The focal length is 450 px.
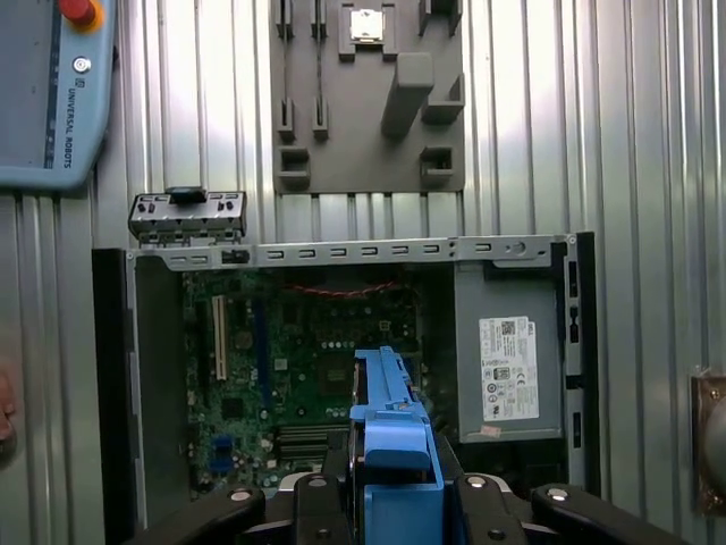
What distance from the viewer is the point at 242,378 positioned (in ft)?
1.540

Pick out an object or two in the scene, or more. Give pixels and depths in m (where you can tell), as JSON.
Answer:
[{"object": "red button", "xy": [78, 9]}, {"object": "white sticker", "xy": [511, 368], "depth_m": 0.338}, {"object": "blue rail", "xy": [391, 420], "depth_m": 0.131}, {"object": "green motherboard", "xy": [284, 363], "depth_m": 0.470}]

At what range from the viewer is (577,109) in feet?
1.653

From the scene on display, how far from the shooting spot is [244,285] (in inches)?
18.46

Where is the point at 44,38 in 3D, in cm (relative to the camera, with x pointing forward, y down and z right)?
(44.4, -24.1, -31.9)

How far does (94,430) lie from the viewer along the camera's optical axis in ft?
1.588

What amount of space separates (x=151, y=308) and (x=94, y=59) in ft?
0.909

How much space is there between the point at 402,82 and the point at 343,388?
0.989ft

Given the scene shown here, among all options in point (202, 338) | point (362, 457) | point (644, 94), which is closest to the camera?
point (362, 457)

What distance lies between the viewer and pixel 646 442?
50.9 cm

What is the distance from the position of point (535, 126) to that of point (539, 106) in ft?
0.077

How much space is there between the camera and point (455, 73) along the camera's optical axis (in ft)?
1.612

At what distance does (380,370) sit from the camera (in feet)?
0.683

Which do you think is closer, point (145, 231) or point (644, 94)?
point (145, 231)

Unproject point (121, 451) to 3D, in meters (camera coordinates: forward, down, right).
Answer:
(0.313, 0.122, -0.170)

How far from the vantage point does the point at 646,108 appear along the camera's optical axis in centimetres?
50.7

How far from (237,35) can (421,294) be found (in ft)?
1.135

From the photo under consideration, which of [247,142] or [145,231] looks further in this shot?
[247,142]
